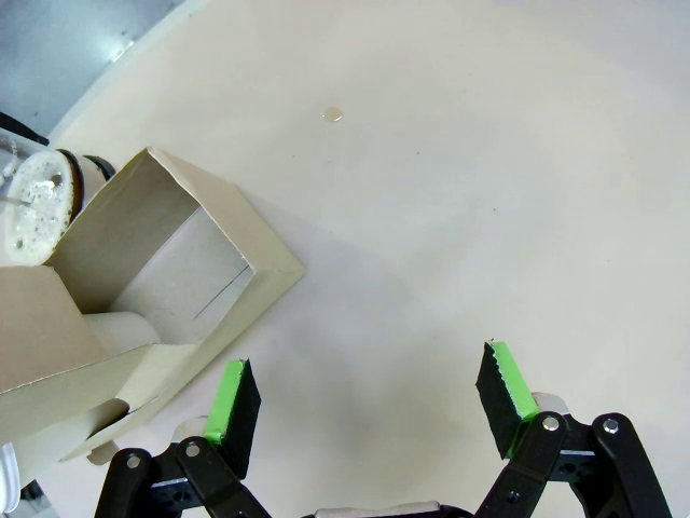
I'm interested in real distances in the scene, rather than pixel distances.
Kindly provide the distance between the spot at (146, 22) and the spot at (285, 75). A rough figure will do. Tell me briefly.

Roughly 1.64 m.

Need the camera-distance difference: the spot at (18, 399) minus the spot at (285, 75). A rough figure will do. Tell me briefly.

-0.15 m.

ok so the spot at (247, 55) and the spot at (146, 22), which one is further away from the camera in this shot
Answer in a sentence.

The spot at (146, 22) is further away.

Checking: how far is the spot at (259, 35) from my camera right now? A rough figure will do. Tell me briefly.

Around 0.26 m.

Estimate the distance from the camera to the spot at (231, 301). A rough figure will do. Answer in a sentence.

The depth is 0.25 m.

